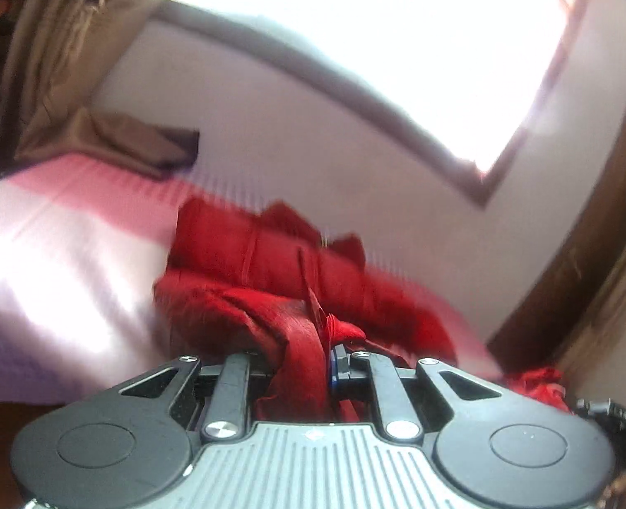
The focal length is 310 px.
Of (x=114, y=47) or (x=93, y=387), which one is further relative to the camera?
(x=114, y=47)

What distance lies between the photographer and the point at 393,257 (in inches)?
35.58

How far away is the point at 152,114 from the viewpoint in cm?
64.8

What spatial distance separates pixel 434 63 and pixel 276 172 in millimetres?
554

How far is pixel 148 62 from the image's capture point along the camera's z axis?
0.584 m

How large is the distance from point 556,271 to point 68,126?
1713mm

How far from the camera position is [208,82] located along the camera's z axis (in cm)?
64.1

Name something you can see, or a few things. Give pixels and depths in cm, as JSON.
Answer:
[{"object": "wall", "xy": [275, 135], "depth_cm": 72.6}, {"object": "bed", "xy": [69, 238], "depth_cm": 27.8}]

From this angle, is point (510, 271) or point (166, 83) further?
point (510, 271)

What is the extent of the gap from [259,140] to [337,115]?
8.10 inches

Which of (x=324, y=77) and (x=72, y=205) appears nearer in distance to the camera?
(x=72, y=205)

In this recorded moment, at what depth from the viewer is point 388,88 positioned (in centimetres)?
72.7

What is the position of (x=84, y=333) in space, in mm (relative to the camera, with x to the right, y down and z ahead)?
(-196, 65, 204)

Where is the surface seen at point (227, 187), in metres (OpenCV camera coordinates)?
(-0.214, -0.169, 0.738)

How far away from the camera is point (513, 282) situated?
1.007 m

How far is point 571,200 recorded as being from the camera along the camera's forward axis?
886 mm

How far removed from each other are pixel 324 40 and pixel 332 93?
157mm

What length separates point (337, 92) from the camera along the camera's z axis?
27.51 inches
